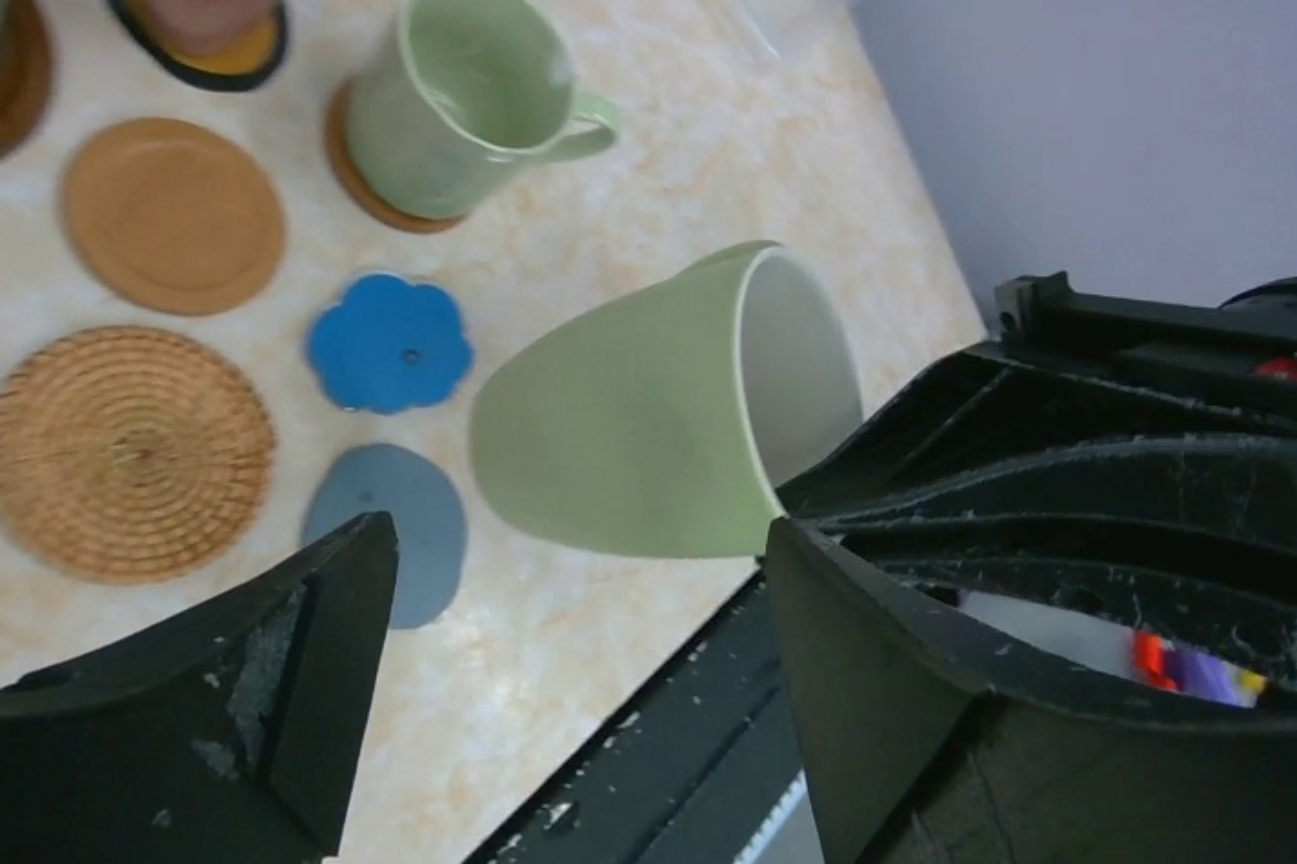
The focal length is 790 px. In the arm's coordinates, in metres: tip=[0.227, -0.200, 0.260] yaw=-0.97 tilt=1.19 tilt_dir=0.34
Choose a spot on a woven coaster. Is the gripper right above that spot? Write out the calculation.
Woven coaster: pixel (128, 452)
Where the gripper would land: (278, 589)
Error right in the image ≈ -0.067 m
Error up in the image ≈ 0.053 m
Image right, in the arm's axes = (cos(yaw), sin(yaw)) = (cos(-0.97), sin(-0.97)) = (0.565, -0.825)
Image up, in the arm's axes = (-sin(yaw), cos(yaw)) = (0.825, 0.565)
Move = error right * image right + error up * image up = -0.067 * (0.565, -0.825) + 0.053 * (0.825, 0.565) = (0.006, 0.085) m
Target = tip + move = (0.227, -0.200) + (0.006, 0.085) = (0.233, -0.115) m
Distance to move = sqrt(0.006^2 + 0.085^2) = 0.085 m
Lined up (within 0.02 m)? 0.085 >= 0.02, so no
